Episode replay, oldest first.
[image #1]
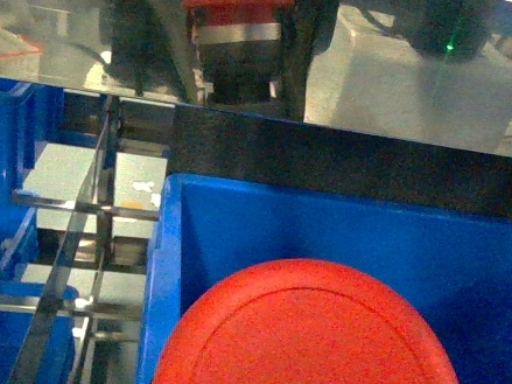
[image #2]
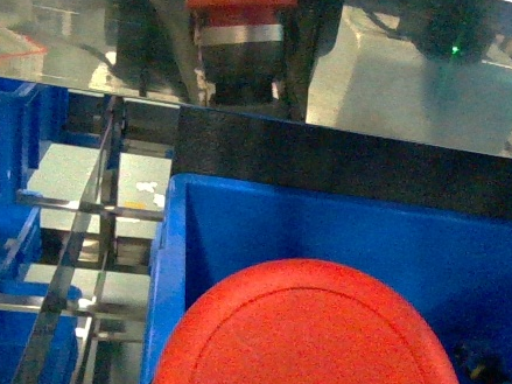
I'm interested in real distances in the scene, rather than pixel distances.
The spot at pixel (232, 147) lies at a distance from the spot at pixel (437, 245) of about 25cm.
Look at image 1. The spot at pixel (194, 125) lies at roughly 43cm from the camera.
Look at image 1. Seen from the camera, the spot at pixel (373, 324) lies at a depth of 7cm.
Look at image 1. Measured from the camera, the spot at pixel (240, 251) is 49cm away.
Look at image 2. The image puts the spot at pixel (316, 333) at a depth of 6cm.
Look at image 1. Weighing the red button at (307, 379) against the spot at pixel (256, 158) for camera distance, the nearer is the red button at (307, 379).
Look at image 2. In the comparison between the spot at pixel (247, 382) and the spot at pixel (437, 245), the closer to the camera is the spot at pixel (247, 382).
